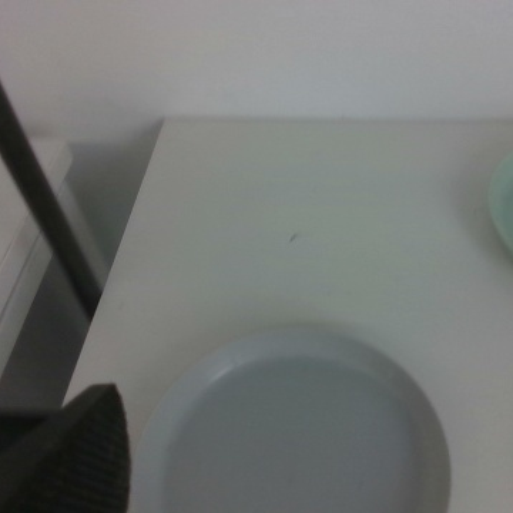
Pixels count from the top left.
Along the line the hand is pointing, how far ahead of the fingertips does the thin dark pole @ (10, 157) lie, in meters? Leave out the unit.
0.306
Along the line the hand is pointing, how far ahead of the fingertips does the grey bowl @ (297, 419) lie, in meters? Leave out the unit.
0.257
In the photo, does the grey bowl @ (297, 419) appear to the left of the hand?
Yes
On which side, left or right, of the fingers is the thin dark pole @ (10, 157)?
left
